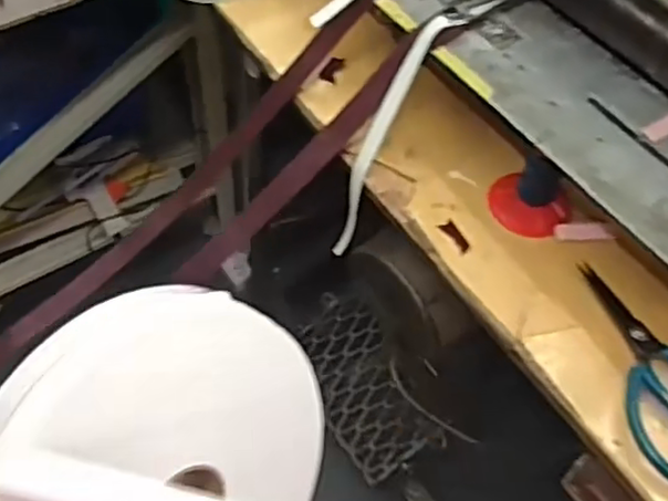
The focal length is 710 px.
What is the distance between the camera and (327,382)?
1332mm

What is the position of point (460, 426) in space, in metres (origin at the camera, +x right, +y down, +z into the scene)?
(0.193, 0.272, 1.186)

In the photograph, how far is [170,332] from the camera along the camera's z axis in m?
0.29

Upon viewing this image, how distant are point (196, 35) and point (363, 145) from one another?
0.47m

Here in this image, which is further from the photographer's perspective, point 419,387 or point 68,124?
point 419,387

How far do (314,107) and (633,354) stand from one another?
35.9 cm

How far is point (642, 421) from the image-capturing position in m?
0.56

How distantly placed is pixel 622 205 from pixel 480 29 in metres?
0.20

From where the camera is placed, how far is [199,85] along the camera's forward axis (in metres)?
1.13

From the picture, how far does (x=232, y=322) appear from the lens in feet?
1.03

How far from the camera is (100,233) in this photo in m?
1.23

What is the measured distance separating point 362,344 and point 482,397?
24.7cm

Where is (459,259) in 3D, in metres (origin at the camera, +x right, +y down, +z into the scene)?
(0.105, 0.006, 0.630)

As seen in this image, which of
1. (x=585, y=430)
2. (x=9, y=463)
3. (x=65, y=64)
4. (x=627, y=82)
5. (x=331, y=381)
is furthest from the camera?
(x=331, y=381)

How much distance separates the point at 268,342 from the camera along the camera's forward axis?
0.33 metres

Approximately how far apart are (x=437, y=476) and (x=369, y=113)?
76.4cm

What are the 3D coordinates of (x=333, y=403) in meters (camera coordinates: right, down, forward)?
(-0.005, 0.270, 1.321)

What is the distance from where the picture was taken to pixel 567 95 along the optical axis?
61.3 centimetres

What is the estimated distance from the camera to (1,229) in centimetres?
122.3

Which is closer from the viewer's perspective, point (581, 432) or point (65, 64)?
point (581, 432)

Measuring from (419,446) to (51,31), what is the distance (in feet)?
2.91

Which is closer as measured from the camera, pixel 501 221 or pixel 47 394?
pixel 47 394

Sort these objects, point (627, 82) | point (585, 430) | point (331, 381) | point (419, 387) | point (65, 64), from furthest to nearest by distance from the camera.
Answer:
point (331, 381), point (419, 387), point (65, 64), point (627, 82), point (585, 430)
